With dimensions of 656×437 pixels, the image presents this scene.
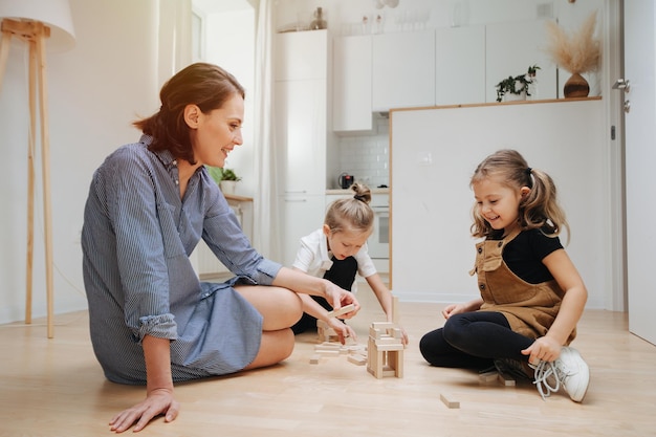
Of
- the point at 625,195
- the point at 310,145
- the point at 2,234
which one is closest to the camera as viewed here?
the point at 2,234

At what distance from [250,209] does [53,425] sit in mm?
4292

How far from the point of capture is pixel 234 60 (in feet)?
18.1

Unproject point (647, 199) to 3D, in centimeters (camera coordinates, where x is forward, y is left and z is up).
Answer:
(225, -131, 8)

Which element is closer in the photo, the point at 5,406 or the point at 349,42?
the point at 5,406

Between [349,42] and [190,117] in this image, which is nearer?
[190,117]

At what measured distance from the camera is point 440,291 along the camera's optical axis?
11.8 feet

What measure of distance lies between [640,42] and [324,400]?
2.05 meters

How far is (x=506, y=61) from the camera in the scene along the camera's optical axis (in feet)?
18.0

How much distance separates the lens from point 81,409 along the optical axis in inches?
48.8

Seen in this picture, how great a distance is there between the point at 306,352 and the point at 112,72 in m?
2.35

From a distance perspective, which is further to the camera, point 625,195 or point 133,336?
point 625,195

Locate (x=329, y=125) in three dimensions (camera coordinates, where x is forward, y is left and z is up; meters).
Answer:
(5.73, -0.02, 0.97)

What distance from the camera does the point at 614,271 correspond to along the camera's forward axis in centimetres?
328

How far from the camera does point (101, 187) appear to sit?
131 cm

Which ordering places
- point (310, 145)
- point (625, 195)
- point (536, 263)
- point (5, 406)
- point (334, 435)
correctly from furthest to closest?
point (310, 145)
point (625, 195)
point (536, 263)
point (5, 406)
point (334, 435)

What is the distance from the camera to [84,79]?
3.16 meters

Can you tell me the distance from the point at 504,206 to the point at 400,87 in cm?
432

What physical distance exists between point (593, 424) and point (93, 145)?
2.98 m

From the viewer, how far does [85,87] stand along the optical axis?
3.17 meters

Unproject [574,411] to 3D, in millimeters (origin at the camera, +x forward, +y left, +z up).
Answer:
(1262, -566, -442)

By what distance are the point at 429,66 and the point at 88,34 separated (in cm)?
349

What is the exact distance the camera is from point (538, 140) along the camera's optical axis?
11.3 ft
